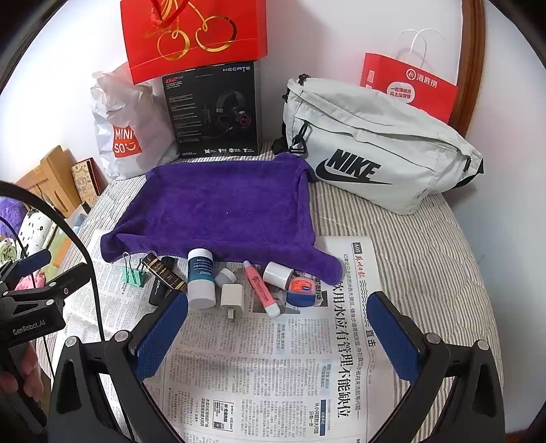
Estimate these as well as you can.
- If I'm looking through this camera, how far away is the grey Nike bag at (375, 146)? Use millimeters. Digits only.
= 303
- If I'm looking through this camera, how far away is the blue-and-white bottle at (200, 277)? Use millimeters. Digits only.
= 241
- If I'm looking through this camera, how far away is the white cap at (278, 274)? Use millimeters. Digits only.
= 253
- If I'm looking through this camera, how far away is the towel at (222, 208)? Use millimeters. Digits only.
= 359
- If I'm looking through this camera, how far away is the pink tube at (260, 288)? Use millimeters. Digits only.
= 256
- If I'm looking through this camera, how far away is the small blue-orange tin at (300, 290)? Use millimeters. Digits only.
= 246
